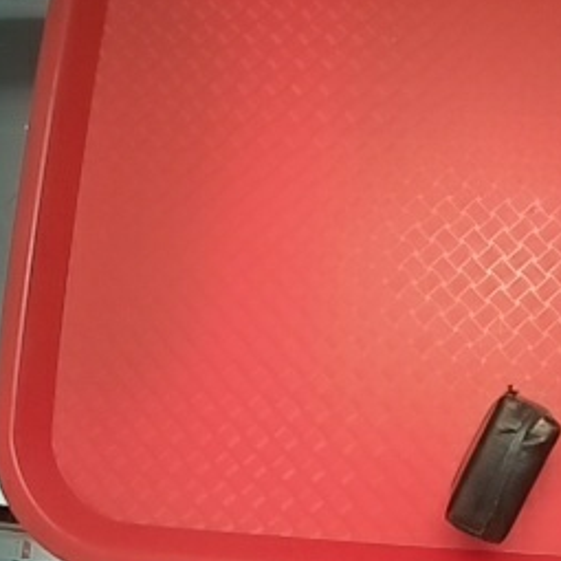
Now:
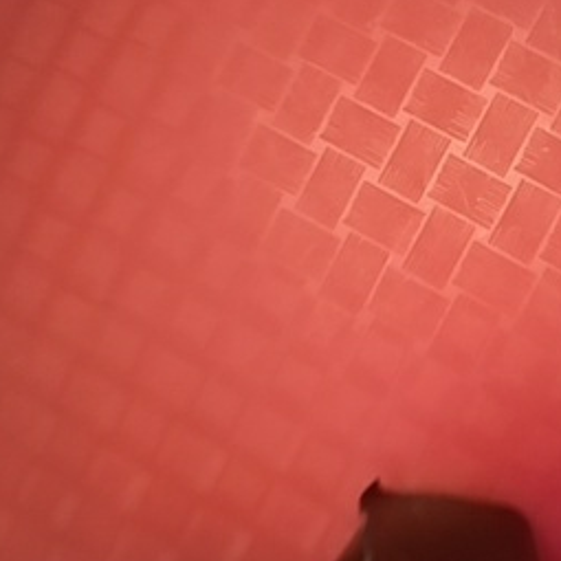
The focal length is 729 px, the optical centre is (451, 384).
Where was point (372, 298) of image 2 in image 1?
[520, 327]
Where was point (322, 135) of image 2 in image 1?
[522, 271]
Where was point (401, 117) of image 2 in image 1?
[549, 275]
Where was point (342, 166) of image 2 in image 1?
[525, 283]
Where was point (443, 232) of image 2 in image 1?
[550, 315]
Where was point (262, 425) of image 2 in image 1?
[469, 355]
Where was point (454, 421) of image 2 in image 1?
[533, 375]
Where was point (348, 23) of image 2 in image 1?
[542, 239]
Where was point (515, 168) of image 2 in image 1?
out of view
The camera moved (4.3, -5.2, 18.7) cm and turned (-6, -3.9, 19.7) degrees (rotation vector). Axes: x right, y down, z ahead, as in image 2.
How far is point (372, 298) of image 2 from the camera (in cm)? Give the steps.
In image 1: (520, 327)
Lens distortion: small
Corrected for the turn = (520, 327) rotated by (6, 3.9, -19.7) degrees = (534, 221)
Parallax in x = 534 - 372 = 162 px
Pixels from centre = 534 - 451 = 83 px
Depth = (focal length * move right - pixels from centre * move ahead) / parallax = (729 * 4.3 - 83 * 18.7) / 162 = (3134.7 - 1552.1) / 162 = 1582.6 / 162 = 9.8 cm
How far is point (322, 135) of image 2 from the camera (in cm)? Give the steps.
In image 1: (522, 271)
Lens distortion: small
Corrected for the turn = (522, 271) rotated by (6, 3.9, -19.7) degrees = (517, 165)
Parallax in x = 517 - 322 = 195 px
Pixels from centre = 517 - 451 = 66 px
Depth = (focal length * move right - pixels from centre * move ahead) / parallax = (729 * 4.3 - 66 * 18.7) / 195 = (3134.7 - 1234.2) / 195 = 1900.5 / 195 = 9.7 cm
